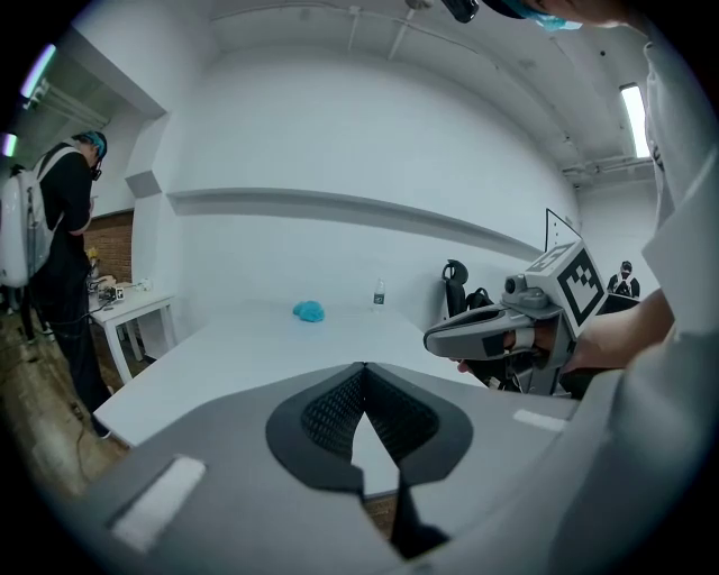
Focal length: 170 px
Query: Of the two, point [448, 215] and point [472, 235], which is closest to the camera?
Result: point [448, 215]
Query: Camera distance of point [442, 207], in m? Leave out the unit.
Result: 1.13
Query: what depth is point [454, 298] at
Report lengths in m. Leave out the unit.
Result: 1.08
